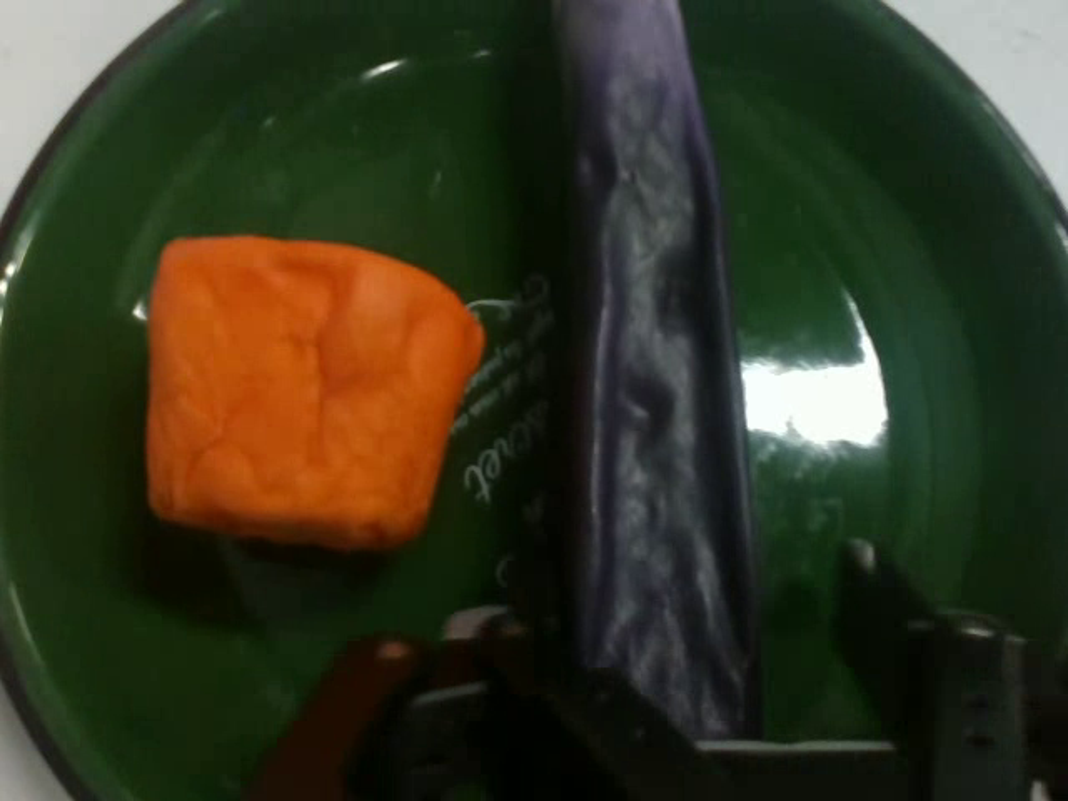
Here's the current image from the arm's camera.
If a crop mistakenly cut the orange block at pixel (301,392) out of the photo, which half was removed, right or left?

Left

Keeping the orange block at pixel (301,392) visible while masking the long purple eggplant at pixel (649,382), from which side of the image should a card slide in: left or right?

Right

